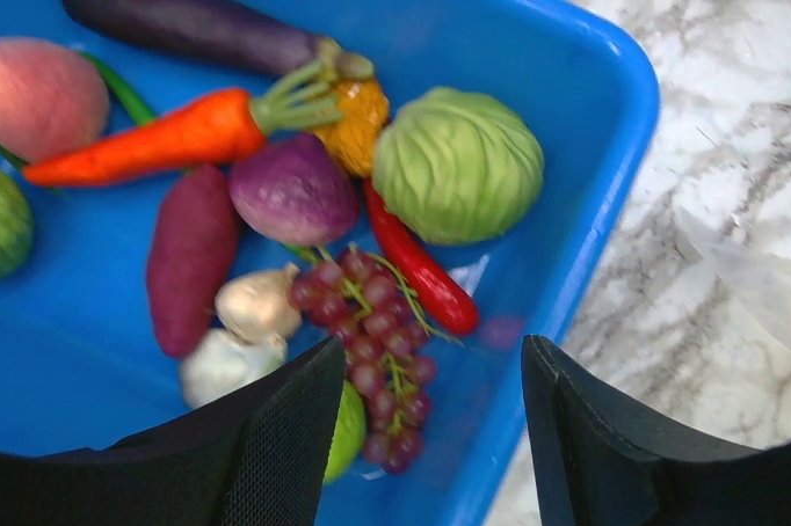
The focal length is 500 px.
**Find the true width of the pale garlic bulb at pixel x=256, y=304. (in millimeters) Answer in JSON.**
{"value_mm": 41}

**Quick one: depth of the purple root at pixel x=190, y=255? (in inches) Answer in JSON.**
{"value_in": 11.3}

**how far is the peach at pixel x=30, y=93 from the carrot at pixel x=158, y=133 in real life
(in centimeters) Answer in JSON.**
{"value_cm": 6.6}

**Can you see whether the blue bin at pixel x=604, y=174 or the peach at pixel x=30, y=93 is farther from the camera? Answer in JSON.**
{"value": "peach"}

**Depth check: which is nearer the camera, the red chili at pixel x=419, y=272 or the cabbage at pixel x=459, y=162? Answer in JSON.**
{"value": "cabbage"}

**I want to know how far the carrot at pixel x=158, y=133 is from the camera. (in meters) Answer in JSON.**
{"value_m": 0.294}

